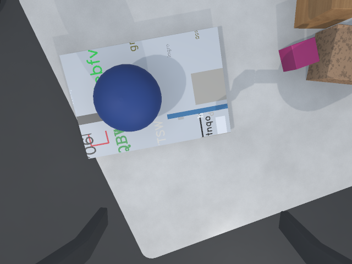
Who's farther from the camera here, the cube located at x=299, y=55 or the ball located at x=127, y=98? Answer in a sentence.
Answer: Depth comparison of the cube located at x=299, y=55 and the ball located at x=127, y=98: the farther is the cube.
What's the camera's distance to the book located at x=179, y=81? Answer in a sentence.
Answer: The picture puts the book located at x=179, y=81 at a depth of 0.232 m.
How far is the book located at x=179, y=81 located from pixel x=135, y=47? Answer in a sentence.
Answer: The straight-line distance between the book located at x=179, y=81 and pixel x=135, y=47 is 0.062 m.
How much distance separates the camera from pixel x=209, y=32? Answer in a sentence.
Answer: Pixel x=209, y=32 has a depth from the camera of 0.223 m.
does pixel x=37, y=17 exceed 0.4 m in distance from the camera
Return a boolean.
Answer: false
Quick one: depth of pixel x=43, y=157? Answer in a sentence.
Answer: Along the camera's viewing axis, pixel x=43, y=157 is 0.256 m out.
I'd like to know the distance between the cube located at x=299, y=55 and the ball located at x=127, y=98. Answer in a sentence.
Answer: From the cube located at x=299, y=55 to the ball located at x=127, y=98 it is 0.192 m.
What's the depth to pixel x=205, y=255? Answer in a sentence.
Answer: The range from the camera to pixel x=205, y=255 is 0.293 m.
